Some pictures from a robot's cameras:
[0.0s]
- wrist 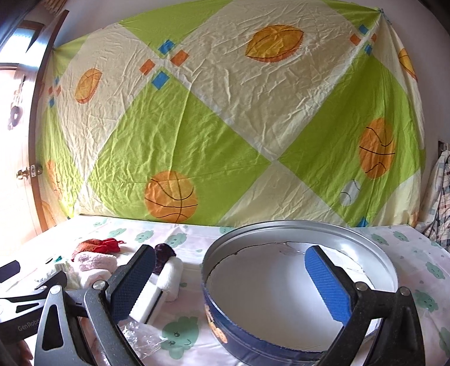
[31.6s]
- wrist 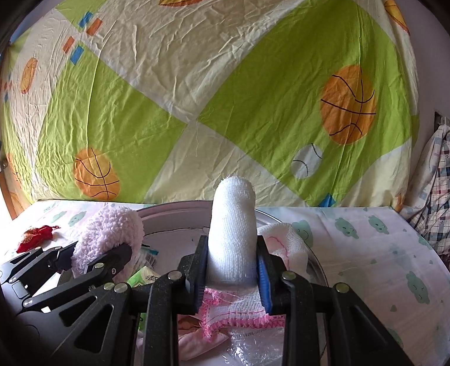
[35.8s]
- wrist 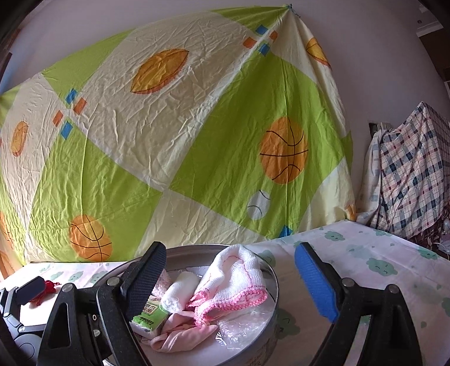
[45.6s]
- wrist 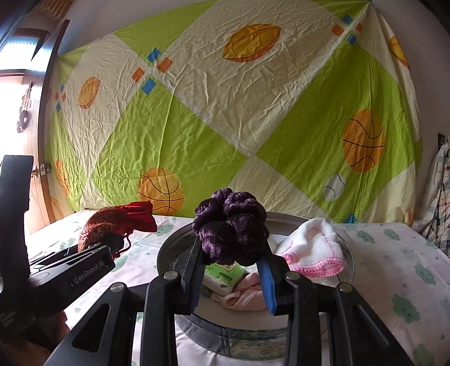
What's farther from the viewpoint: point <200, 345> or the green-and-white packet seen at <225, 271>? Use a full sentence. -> Of point <200, 345> and the green-and-white packet seen at <225, 271>, the one farther from the camera is the green-and-white packet seen at <225, 271>.
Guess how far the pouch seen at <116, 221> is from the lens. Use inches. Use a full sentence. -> The distance from the camera to the pouch seen at <116, 221> is 6.6 inches.
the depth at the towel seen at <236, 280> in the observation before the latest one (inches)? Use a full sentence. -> The camera sees the towel seen at <236, 280> in the observation before the latest one at a depth of 7.5 inches.
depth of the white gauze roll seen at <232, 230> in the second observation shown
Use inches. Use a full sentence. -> The depth of the white gauze roll seen at <232, 230> in the second observation shown is 4.1 inches.
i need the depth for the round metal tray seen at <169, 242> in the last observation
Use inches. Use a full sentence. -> The camera sees the round metal tray seen at <169, 242> in the last observation at a depth of 10.0 inches.
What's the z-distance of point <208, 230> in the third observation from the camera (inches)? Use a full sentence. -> The camera sees point <208, 230> in the third observation at a depth of 16.9 inches.
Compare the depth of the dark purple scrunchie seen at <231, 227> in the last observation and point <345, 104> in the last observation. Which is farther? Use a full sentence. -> Of the dark purple scrunchie seen at <231, 227> in the last observation and point <345, 104> in the last observation, the one sitting further away is point <345, 104> in the last observation.
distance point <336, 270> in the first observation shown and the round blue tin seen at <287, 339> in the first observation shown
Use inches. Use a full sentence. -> Measured in 3D, the distance from point <336, 270> in the first observation shown to the round blue tin seen at <287, 339> in the first observation shown is 5.4 inches.
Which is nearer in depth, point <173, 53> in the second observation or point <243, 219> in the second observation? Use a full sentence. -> Looking at point <173, 53> in the second observation and point <243, 219> in the second observation, the camera sits closer to point <243, 219> in the second observation.
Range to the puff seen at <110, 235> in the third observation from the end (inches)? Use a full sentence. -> The distance between the lens and the puff seen at <110, 235> in the third observation from the end is 4.7 inches.
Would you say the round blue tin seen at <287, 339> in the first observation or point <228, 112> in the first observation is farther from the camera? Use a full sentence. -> Of the round blue tin seen at <287, 339> in the first observation and point <228, 112> in the first observation, the camera is farther from point <228, 112> in the first observation.
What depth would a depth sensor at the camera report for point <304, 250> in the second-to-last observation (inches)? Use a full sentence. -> In camera coordinates, point <304, 250> in the second-to-last observation has a depth of 3.9 inches.
